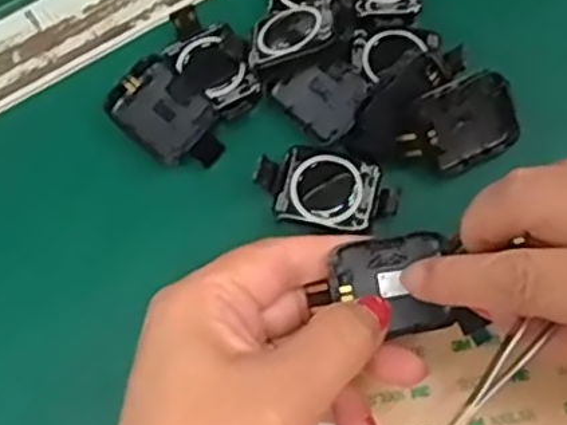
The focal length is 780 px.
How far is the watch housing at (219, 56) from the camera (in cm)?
32.6
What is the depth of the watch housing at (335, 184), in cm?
30.6
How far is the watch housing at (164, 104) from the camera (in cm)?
31.7
